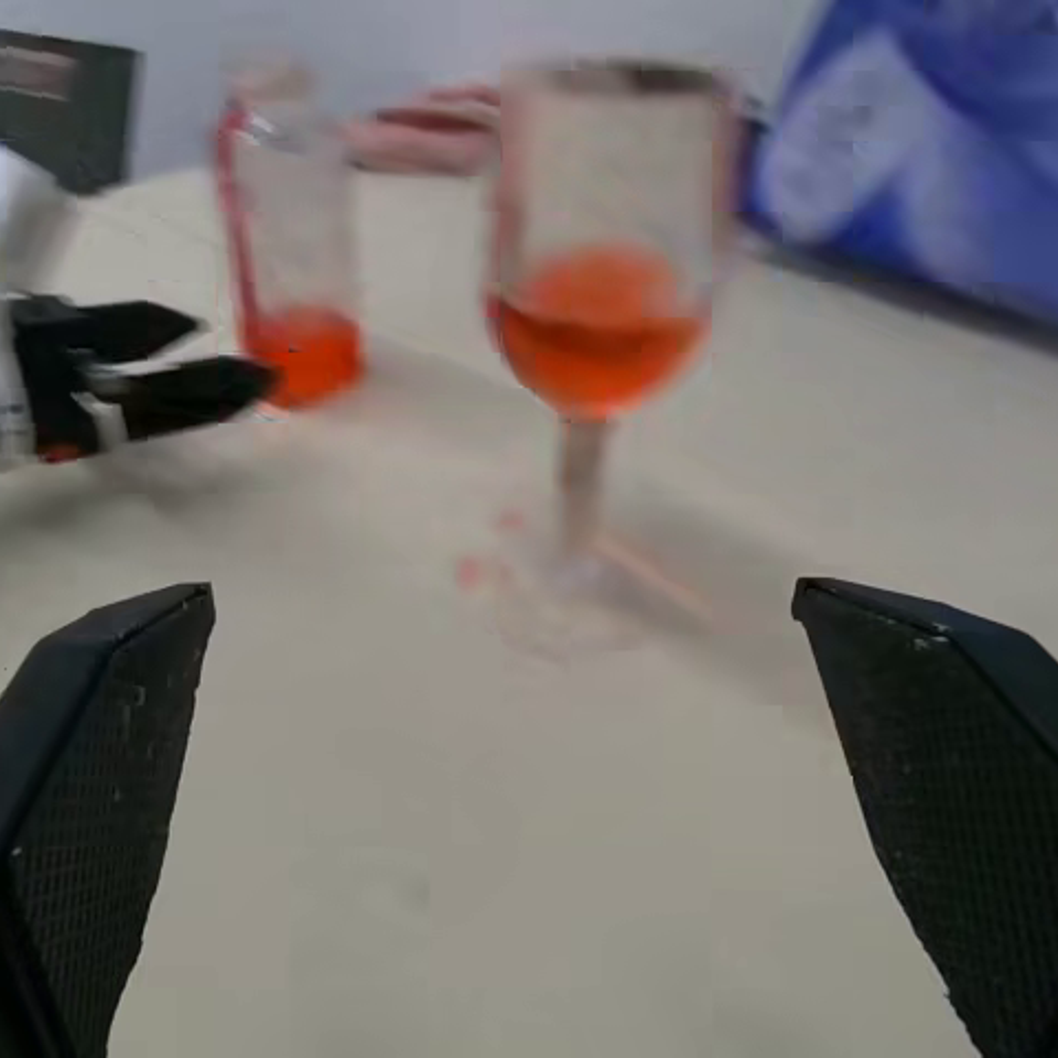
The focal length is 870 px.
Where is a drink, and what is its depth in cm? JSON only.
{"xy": [594, 329], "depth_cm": 23.7}
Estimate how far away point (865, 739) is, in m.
0.089
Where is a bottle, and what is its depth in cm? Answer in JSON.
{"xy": [285, 177], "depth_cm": 37.2}
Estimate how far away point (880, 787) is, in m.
0.086
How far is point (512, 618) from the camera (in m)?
0.309
